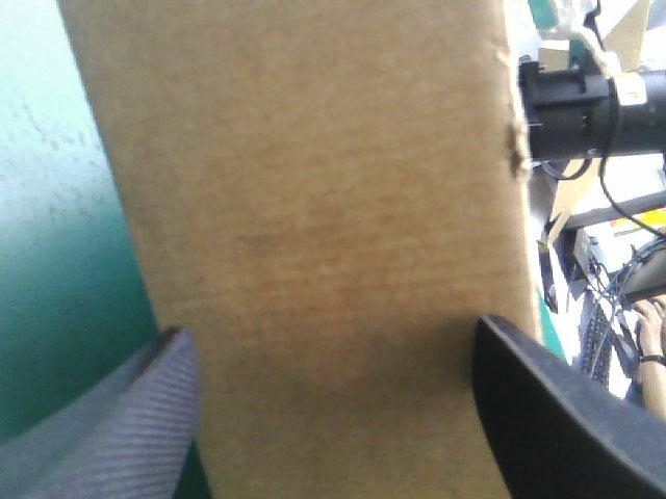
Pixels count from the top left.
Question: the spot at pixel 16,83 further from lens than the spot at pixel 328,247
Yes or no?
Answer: yes

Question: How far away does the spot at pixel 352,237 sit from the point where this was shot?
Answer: Estimated at 0.120 m.

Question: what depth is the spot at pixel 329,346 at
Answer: The spot at pixel 329,346 sits about 0.128 m away.

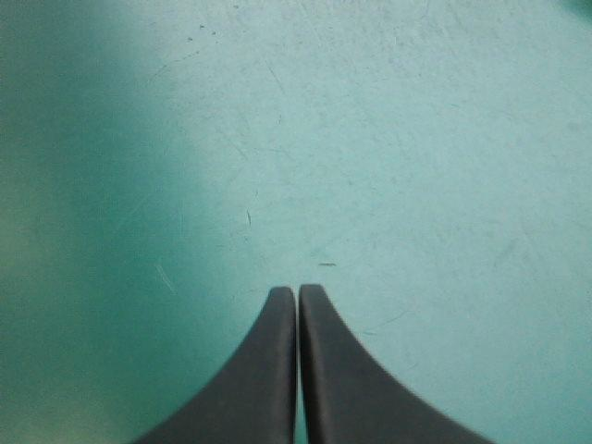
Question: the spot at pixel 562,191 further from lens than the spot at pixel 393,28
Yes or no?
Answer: no

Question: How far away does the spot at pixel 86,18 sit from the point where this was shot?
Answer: Estimated at 0.297 m.

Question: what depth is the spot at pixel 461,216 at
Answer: The spot at pixel 461,216 sits about 0.250 m away.

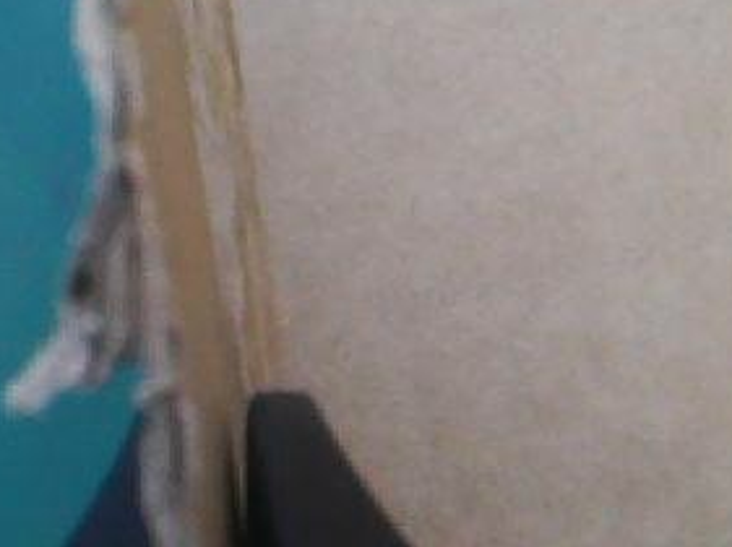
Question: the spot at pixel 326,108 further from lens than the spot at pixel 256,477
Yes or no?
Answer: yes

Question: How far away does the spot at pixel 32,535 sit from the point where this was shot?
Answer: Estimated at 0.247 m.

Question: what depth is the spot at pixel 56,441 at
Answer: The spot at pixel 56,441 sits about 0.244 m away.

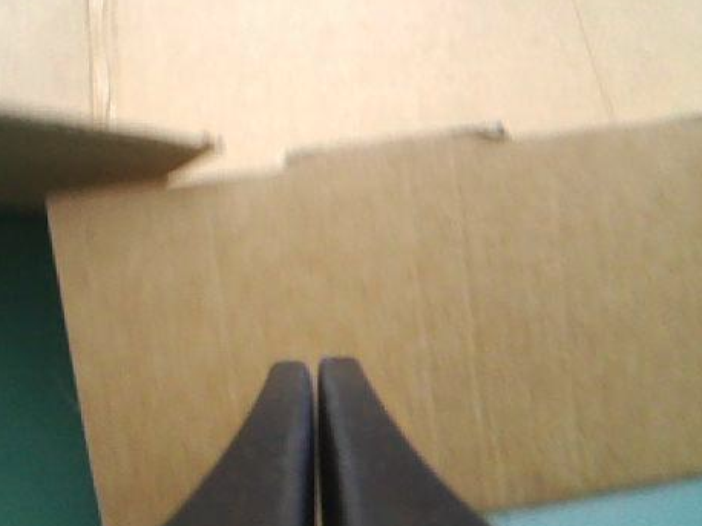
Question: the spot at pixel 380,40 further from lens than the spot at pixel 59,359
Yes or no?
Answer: yes

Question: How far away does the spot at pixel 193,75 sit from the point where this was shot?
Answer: Estimated at 0.254 m.

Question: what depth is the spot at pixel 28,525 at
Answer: The spot at pixel 28,525 sits about 0.206 m away.

